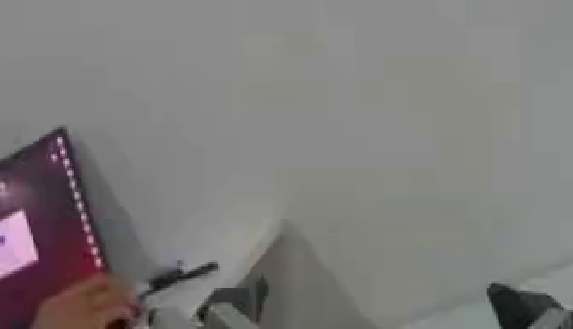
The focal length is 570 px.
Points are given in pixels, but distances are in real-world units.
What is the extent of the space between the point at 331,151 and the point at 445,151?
14.8cm

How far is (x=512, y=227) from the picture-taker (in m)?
0.677

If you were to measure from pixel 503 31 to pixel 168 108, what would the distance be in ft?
1.514

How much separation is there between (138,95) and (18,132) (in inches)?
9.17

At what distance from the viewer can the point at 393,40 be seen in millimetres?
678

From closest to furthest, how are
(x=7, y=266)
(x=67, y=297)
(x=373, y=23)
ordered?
(x=67, y=297), (x=373, y=23), (x=7, y=266)

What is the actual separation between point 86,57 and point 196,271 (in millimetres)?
363

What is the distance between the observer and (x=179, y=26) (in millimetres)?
784

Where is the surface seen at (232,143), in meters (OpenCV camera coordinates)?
(-0.071, -0.030, 0.795)

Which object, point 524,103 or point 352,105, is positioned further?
point 352,105

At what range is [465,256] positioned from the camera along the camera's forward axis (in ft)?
2.320

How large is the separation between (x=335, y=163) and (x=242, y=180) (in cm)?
13.9

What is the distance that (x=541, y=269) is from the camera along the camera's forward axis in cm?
67.5

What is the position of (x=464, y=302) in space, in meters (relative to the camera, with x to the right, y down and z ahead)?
(0.233, 0.181, 0.720)

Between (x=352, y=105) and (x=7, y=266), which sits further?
(x=7, y=266)

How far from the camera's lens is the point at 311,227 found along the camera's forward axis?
2.558ft

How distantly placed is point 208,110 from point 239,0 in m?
0.155

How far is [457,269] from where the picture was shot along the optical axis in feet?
2.349

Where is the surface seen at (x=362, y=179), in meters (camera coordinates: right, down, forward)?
(0.102, 0.019, 0.736)

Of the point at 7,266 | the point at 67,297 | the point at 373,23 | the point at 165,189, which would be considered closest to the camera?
the point at 67,297

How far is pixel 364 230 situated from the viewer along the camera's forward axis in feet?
2.467

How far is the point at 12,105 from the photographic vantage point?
923 millimetres
